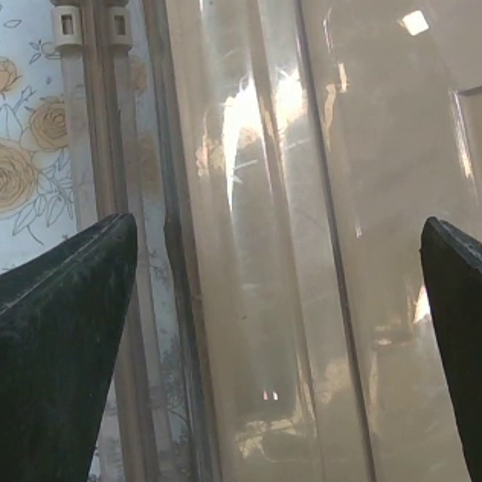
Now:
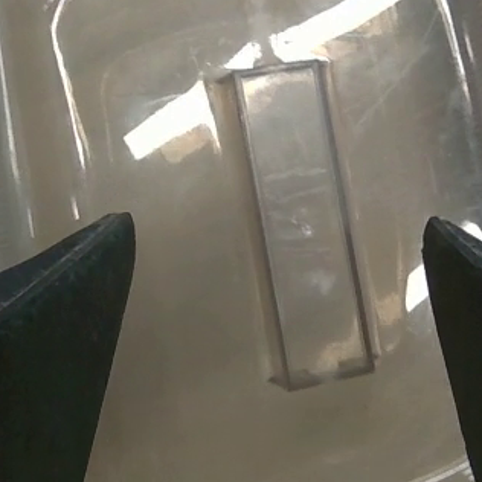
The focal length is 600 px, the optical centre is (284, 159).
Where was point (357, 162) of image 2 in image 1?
out of view
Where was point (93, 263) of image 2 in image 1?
on the gripper
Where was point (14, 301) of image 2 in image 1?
on the gripper
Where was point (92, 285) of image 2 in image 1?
on the gripper
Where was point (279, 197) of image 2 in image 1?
out of view
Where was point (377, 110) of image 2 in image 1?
out of view
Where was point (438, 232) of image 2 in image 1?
on the gripper
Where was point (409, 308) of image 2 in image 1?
out of view
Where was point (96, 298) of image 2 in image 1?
on the gripper
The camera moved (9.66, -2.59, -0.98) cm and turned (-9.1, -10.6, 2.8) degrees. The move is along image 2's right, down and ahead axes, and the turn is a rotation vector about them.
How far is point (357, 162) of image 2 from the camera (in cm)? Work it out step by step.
Match in image 1: out of view, so can't triangulate
Depth by eye ~ 15.7 cm
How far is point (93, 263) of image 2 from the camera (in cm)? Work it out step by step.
Match in image 1: it moves with the camera, so can't triangulate
Depth by eye ~ 11.9 cm
